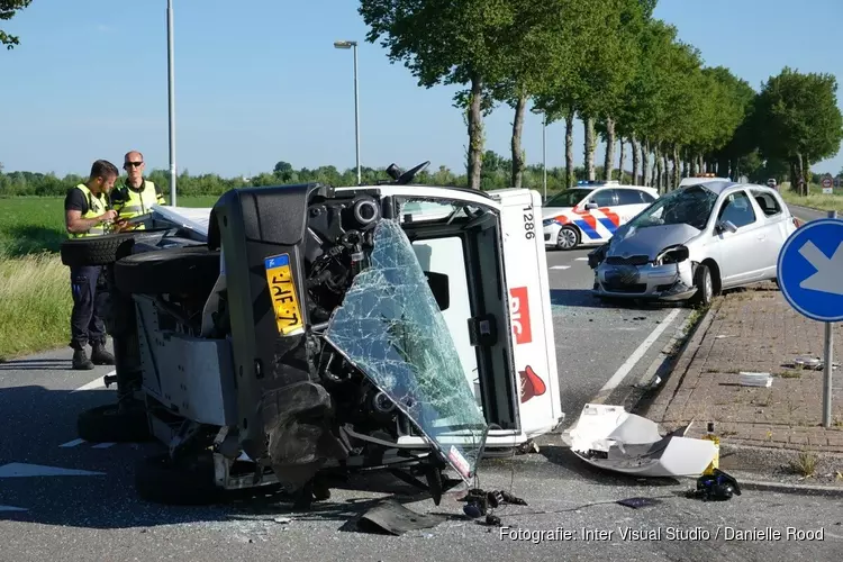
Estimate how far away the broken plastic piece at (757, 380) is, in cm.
844.5
